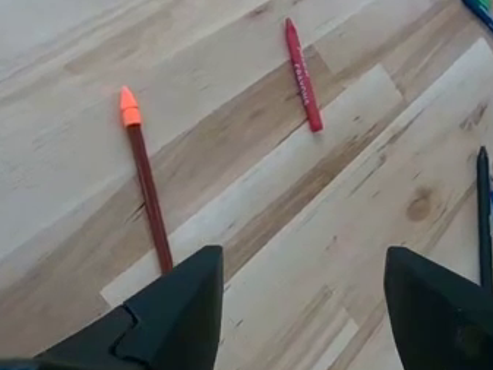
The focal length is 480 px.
What's the approach distance from the fingertips to the crayon near (x=302, y=72)?
A) 174 centimeters
B) 26 centimeters
C) 49 centimeters
D) 92 centimeters
-> B
Figure out the distance from the fingertips to the pencil near (x=145, y=177).
A) 19 centimeters
B) 12 centimeters
C) 29 centimeters
D) 44 centimeters
-> A
